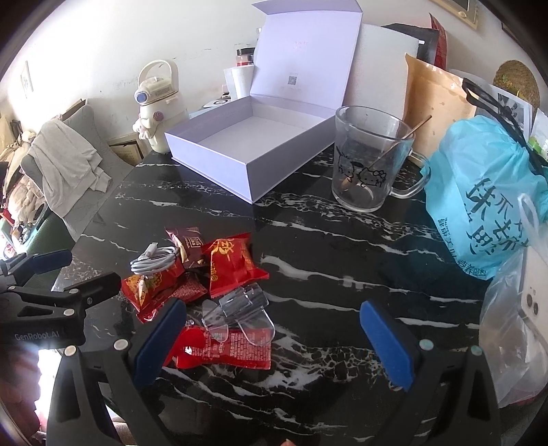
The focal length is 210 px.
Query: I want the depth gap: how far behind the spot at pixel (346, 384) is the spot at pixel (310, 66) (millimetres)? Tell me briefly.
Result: About 154 mm further away.
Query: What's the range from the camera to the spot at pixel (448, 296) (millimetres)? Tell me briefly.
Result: The spot at pixel (448, 296) sits about 165 mm away.
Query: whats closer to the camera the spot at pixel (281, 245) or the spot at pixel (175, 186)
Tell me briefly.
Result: Should be the spot at pixel (281, 245).
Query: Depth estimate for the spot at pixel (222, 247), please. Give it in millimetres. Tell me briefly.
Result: That's 179 mm.
